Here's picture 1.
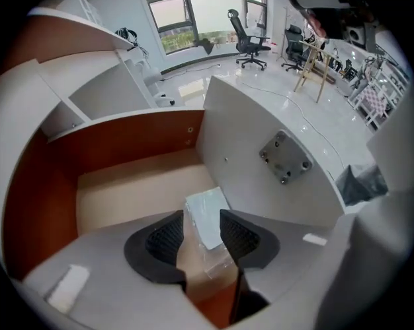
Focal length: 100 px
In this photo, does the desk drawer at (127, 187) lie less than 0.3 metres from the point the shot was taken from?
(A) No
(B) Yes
B
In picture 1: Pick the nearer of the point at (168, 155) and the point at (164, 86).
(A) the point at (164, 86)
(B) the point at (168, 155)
B
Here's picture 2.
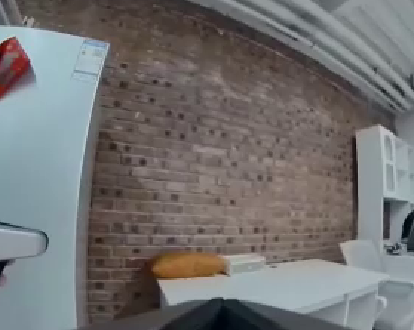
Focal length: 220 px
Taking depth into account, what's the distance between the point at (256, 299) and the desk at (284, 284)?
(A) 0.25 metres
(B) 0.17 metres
A
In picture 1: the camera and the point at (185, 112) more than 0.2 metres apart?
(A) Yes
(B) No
B
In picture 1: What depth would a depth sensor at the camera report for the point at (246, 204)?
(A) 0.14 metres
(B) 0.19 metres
A
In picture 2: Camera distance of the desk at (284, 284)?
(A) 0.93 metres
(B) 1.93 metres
A
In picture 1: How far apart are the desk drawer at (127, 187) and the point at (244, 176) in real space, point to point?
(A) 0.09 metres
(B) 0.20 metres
B
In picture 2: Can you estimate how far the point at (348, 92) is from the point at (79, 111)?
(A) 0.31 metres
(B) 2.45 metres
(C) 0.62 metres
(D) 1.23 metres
B
